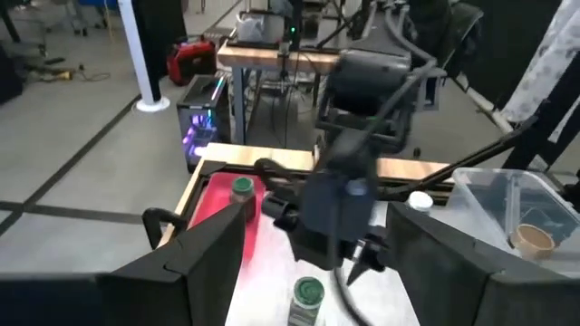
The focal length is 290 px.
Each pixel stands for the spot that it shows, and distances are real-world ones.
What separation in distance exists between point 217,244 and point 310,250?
0.23 meters

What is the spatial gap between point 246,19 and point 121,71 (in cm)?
237.3

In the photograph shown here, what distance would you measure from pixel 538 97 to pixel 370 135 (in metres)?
3.38

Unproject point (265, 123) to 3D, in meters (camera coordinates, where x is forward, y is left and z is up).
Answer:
(2.407, 0.212, 0.343)

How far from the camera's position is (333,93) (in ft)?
0.89

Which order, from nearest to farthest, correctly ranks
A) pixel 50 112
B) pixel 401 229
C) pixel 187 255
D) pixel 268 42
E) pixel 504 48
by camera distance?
pixel 187 255 < pixel 401 229 < pixel 268 42 < pixel 50 112 < pixel 504 48

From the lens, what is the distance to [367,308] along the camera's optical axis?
20.61 inches

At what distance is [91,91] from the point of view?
2961mm

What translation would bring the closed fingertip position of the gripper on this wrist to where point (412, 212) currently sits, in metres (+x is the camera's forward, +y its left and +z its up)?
(-0.014, -0.029, 0.004)

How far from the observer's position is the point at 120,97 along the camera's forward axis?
2.90 m

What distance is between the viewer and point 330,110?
0.27 meters

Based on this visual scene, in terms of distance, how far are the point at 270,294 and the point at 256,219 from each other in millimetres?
165

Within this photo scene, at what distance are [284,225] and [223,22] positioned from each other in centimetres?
444.8

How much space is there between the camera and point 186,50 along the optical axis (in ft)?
9.72

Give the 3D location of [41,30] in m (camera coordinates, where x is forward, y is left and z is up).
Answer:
(3.962, 3.417, 1.845)

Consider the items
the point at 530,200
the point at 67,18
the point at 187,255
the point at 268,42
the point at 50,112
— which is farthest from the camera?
the point at 67,18

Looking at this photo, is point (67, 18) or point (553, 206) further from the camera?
point (67, 18)

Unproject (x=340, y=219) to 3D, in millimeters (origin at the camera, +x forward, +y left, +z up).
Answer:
(239, -39, -44)

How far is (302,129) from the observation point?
2395mm

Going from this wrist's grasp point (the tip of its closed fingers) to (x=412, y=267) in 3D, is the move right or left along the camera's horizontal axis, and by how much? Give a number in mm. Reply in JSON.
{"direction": "right", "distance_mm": 26}

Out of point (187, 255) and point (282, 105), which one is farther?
point (282, 105)

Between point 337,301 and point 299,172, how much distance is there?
13.93 inches

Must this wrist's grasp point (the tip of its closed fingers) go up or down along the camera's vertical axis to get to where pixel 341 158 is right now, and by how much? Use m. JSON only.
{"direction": "up", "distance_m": 0.025}

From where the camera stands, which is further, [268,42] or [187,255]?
[268,42]

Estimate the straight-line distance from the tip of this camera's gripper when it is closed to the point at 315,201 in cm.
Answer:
13.0

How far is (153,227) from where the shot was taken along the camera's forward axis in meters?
0.63

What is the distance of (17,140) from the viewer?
2.24 meters
